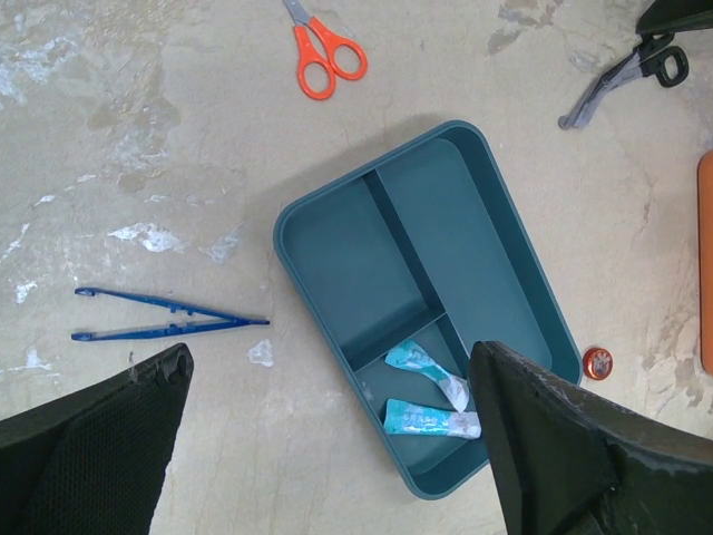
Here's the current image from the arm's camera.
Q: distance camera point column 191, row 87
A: 0.282 m
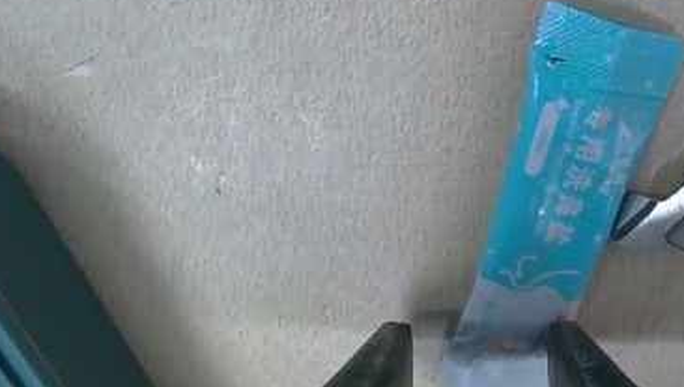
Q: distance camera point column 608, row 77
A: 0.119 m
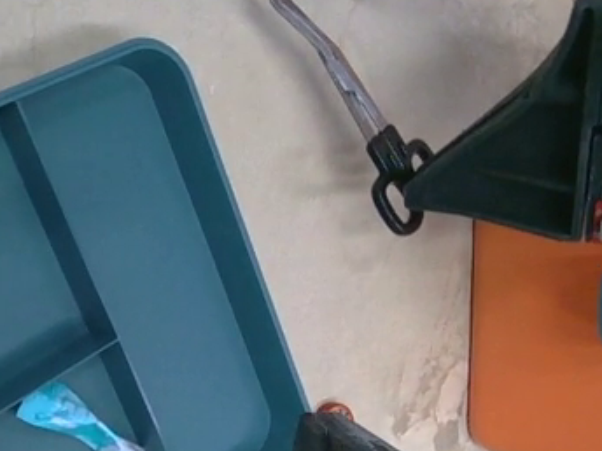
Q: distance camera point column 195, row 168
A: 0.343 m
